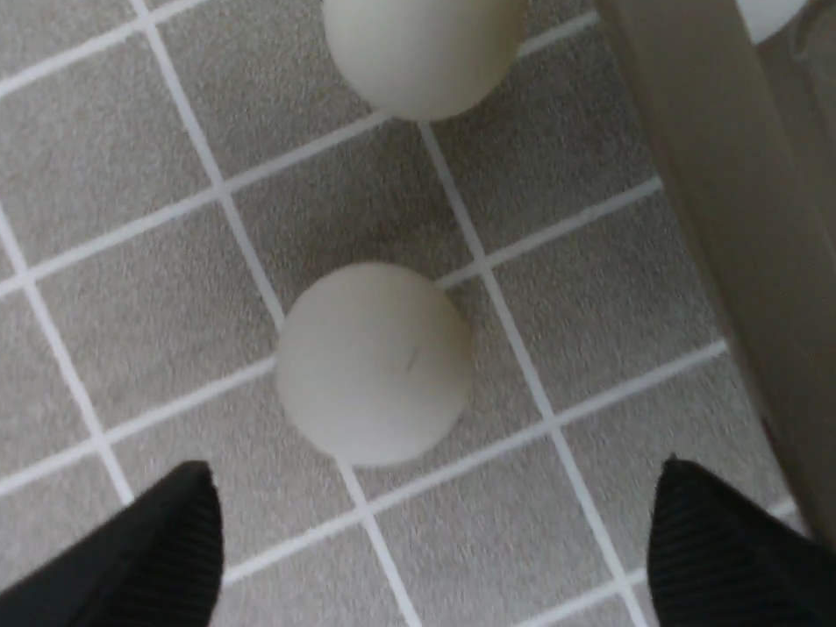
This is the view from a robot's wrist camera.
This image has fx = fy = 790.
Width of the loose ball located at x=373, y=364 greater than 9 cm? Nope.
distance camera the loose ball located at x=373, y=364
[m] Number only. 0.148
